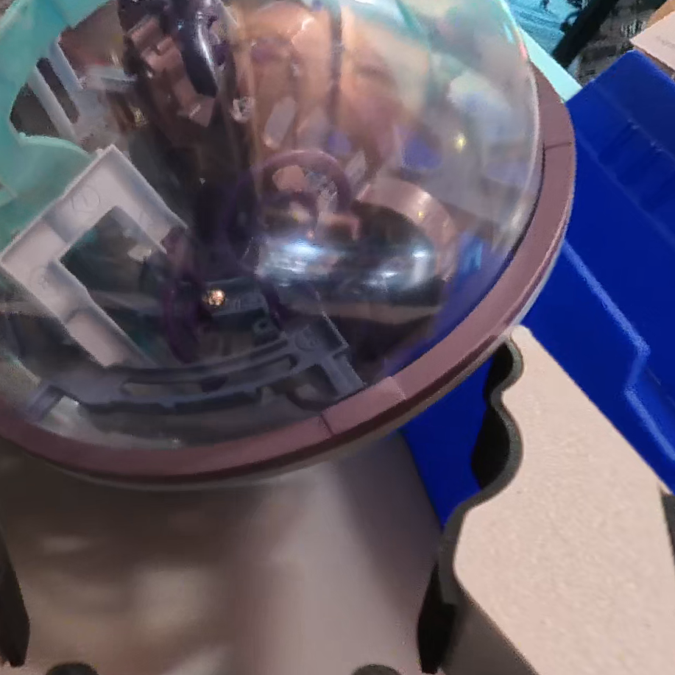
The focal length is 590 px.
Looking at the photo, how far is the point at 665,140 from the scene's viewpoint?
1.249ft

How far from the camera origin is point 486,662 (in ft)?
0.227

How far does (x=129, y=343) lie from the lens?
0.103 metres

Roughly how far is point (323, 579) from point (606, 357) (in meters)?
0.105

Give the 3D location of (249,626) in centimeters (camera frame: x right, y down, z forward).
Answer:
(-2.8, 8.5, 17.0)

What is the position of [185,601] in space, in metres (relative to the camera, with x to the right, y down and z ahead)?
(-0.045, 0.077, 0.165)

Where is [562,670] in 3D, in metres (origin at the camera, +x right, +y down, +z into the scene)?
(0.022, 0.034, 0.065)

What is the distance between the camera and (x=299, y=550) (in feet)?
0.637

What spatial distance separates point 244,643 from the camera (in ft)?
0.545

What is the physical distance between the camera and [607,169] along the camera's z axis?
0.405 metres

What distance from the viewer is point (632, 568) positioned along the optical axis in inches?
3.11

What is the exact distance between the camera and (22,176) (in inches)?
3.97

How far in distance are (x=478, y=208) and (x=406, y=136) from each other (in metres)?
0.019

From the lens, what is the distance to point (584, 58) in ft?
8.483
